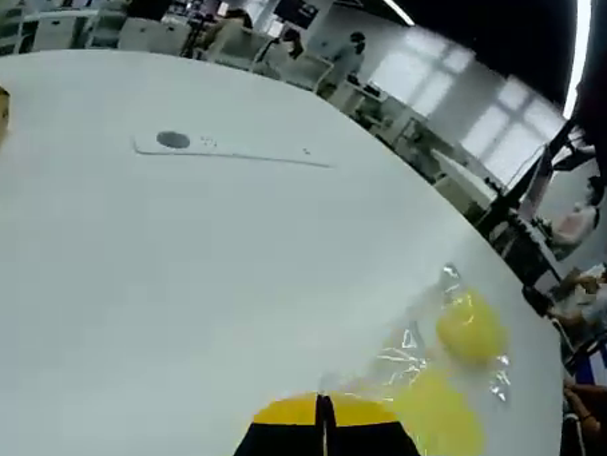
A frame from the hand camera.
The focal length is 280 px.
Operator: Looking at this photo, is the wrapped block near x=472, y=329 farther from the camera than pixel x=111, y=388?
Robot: Yes.
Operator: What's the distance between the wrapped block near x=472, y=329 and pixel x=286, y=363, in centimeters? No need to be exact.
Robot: 17 centimeters.
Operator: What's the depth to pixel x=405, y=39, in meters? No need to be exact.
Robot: 4.34 meters.
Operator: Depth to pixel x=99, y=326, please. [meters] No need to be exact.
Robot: 0.12 meters.
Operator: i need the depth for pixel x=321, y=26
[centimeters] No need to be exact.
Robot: 541 centimeters.
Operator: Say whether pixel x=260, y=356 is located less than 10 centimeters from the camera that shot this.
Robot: No.
